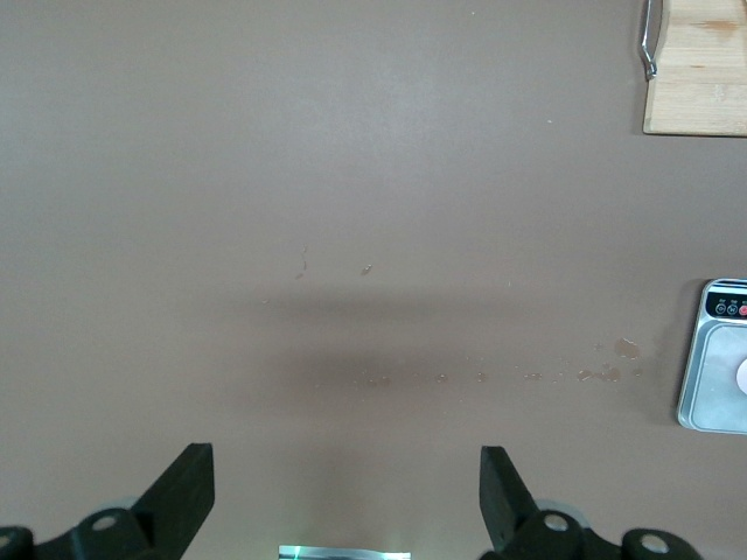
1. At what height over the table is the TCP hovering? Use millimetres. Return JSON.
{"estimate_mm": 426}
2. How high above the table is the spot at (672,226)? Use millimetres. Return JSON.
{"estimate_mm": 0}
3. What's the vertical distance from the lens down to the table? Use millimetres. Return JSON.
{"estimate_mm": 574}
